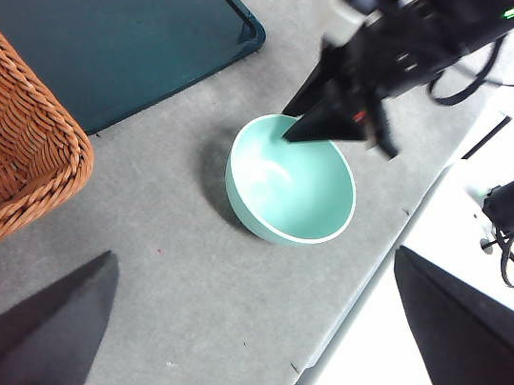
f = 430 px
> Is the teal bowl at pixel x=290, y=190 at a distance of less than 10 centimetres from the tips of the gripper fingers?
no
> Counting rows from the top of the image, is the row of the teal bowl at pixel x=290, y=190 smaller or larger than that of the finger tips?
smaller
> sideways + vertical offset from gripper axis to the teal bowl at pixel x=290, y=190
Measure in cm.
3.0 centimetres right and 10.6 centimetres down
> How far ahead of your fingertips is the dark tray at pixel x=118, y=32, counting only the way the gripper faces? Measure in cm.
33.0 centimetres
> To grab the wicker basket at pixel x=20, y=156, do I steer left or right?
left
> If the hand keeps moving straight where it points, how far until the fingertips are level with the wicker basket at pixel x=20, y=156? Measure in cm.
18.4 centimetres
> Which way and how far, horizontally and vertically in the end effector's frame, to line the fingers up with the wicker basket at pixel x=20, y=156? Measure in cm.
16.9 centimetres left and 3.7 centimetres down
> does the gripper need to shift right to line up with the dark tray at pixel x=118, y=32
no
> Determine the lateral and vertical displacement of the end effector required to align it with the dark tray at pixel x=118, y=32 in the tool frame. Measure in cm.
13.5 centimetres left and 3.7 centimetres up
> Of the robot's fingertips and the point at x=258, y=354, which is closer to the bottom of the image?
the point at x=258, y=354
